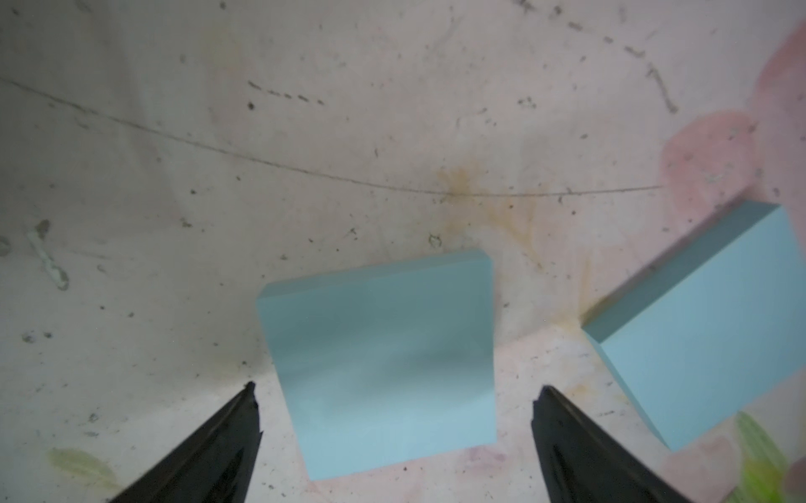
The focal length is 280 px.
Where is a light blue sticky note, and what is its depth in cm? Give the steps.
Position in the image: (379, 336)
Endpoints: (280, 383), (492, 348)
Size in pixels = sqrt((492 - 280)**2 + (383 - 348)**2) = 215 px
True size ~ 7.6 cm
Depth = focal length * true size / size in pixels = 280 * 7.6 / 215 = 9.9 cm
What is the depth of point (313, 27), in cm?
7.9
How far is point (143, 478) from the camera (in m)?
0.063
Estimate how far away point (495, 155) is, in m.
0.094
